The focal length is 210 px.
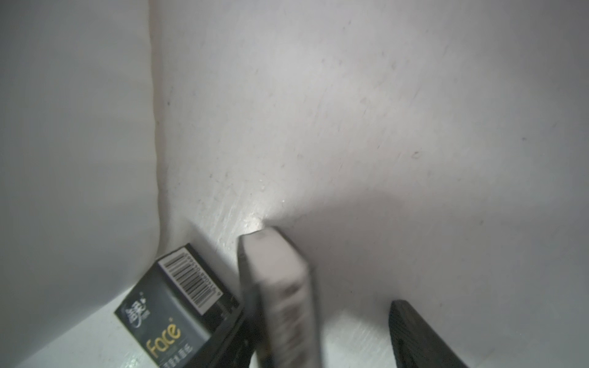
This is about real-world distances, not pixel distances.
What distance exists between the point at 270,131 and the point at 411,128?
56 mm

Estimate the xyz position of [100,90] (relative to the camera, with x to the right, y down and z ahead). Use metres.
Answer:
(-0.082, -0.038, 0.083)

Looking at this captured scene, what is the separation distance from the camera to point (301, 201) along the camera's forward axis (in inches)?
3.60

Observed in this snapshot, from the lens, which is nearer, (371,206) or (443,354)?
(443,354)

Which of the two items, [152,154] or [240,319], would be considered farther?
[152,154]

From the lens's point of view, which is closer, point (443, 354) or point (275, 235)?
point (443, 354)

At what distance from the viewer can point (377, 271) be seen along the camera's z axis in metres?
0.091

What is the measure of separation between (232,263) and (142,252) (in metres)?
0.045

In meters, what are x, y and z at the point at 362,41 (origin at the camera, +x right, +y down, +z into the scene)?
(0.022, -0.051, 0.076)

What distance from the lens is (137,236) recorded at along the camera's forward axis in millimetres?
99

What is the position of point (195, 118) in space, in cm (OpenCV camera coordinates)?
(-4.9, -3.0, 9.3)

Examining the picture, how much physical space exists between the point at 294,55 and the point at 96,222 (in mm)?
102

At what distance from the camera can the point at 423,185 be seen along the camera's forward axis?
82 millimetres

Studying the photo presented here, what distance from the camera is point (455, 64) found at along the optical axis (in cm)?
7.3

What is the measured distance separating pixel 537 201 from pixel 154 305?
6.27 inches

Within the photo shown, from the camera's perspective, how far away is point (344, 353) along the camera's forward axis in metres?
0.101

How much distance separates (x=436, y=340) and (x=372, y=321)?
3.3 centimetres

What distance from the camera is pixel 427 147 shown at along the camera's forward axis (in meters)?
0.079

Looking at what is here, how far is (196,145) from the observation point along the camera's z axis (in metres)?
0.096

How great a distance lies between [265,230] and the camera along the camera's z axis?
0.307 feet

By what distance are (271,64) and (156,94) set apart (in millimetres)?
56
